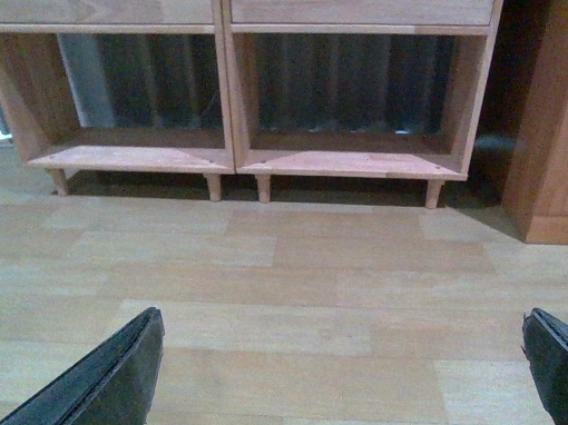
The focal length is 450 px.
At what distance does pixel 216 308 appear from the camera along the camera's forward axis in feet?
2.855

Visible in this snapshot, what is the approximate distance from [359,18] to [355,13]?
0.011m

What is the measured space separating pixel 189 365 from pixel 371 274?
417mm

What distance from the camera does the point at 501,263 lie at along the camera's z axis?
0.955m

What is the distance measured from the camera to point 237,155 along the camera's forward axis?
3.838 ft

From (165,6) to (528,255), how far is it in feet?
3.170

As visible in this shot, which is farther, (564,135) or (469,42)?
(469,42)

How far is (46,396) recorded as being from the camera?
0.234ft

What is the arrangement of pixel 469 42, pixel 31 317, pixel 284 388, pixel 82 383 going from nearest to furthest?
pixel 82 383
pixel 284 388
pixel 31 317
pixel 469 42

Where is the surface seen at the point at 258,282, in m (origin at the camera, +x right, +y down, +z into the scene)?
(-0.052, 0.147, 0.934)

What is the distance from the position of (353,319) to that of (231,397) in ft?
0.896

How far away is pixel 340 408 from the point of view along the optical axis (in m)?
0.672

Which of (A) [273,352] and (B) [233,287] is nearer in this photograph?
(A) [273,352]

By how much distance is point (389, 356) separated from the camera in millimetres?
758

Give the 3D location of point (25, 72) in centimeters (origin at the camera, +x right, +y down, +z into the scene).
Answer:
(-66.7, -36.0, 117.6)

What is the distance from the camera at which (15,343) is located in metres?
0.800

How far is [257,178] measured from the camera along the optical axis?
1194mm

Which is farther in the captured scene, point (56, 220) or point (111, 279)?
point (56, 220)

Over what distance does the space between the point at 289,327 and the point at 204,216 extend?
43.3 centimetres

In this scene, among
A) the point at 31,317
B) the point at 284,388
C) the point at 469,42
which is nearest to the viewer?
the point at 284,388

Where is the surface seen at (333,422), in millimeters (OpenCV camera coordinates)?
(74, 315, 650)

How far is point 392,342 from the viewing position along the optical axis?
784 mm

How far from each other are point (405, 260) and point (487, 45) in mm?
504
